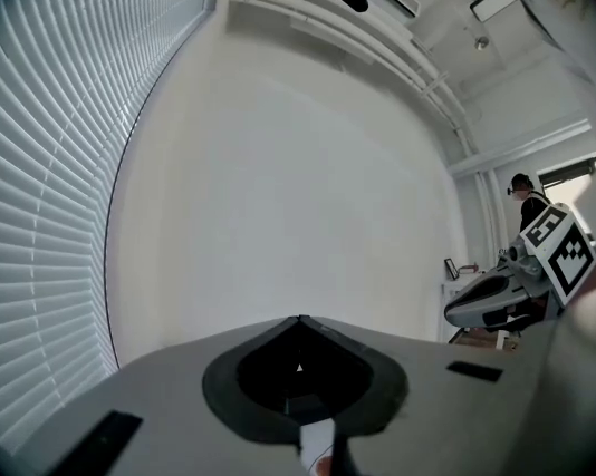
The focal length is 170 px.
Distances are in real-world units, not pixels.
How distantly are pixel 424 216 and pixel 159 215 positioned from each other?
64.94 inches

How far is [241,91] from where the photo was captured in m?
0.691

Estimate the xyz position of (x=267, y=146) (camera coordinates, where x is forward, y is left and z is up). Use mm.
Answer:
(707, 139, 419)

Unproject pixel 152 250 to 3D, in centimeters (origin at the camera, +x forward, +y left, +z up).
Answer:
(46.0, 49.0, -4.2)

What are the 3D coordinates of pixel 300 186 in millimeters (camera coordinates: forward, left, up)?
(745, -13, 233)

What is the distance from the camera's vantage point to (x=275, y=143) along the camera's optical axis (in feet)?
2.380

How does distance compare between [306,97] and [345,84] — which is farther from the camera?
[345,84]

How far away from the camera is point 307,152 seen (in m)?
0.789

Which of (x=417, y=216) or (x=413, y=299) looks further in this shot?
(x=417, y=216)

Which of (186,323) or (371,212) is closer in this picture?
(186,323)

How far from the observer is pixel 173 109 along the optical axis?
0.531 metres

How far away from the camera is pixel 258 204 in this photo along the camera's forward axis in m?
0.657

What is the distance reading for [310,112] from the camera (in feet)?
2.786

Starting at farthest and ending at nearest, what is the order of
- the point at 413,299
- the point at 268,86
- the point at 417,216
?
the point at 417,216
the point at 413,299
the point at 268,86

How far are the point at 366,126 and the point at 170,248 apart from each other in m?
1.371

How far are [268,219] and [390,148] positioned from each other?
1.112 metres

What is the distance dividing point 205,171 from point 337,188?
61.4 cm

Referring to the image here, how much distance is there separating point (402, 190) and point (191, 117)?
52.53 inches

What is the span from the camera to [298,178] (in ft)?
2.449

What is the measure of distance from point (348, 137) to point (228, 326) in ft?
3.843

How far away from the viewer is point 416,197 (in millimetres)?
1154

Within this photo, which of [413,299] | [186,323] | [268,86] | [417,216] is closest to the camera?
[186,323]

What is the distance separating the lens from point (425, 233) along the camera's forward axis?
44.86 inches
